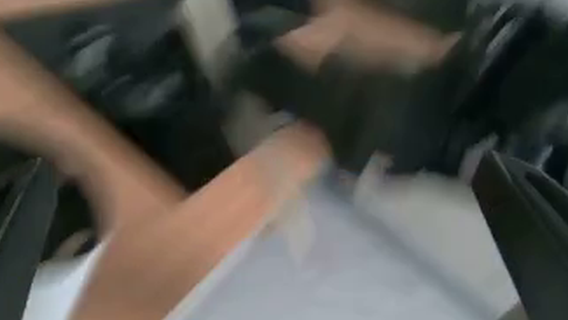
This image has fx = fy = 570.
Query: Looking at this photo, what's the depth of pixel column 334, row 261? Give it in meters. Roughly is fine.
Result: I'd say 2.23 m.
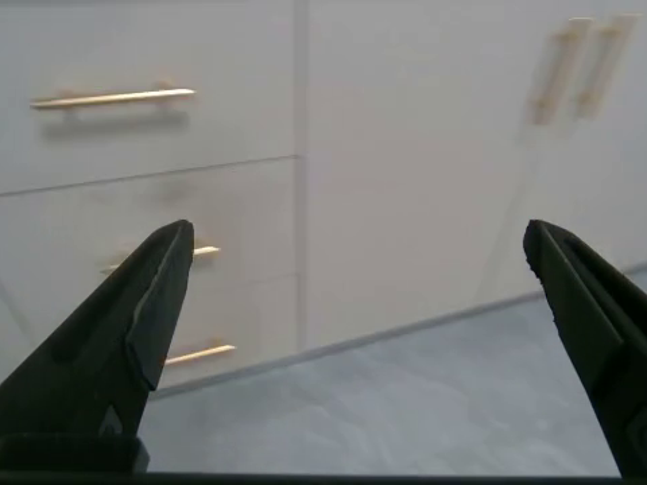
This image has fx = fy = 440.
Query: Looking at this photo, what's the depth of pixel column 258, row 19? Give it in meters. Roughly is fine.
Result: I'd say 0.44 m.
